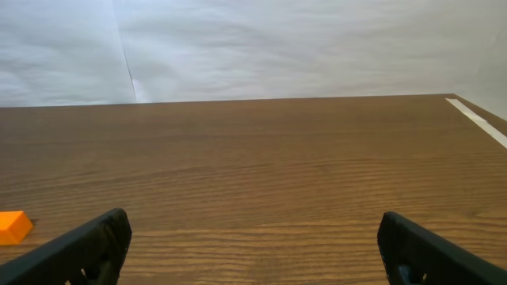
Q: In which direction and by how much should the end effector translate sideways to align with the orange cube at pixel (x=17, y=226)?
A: 27.4cm left.
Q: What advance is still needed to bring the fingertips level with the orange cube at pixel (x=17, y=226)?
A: Roughly 10.5cm.
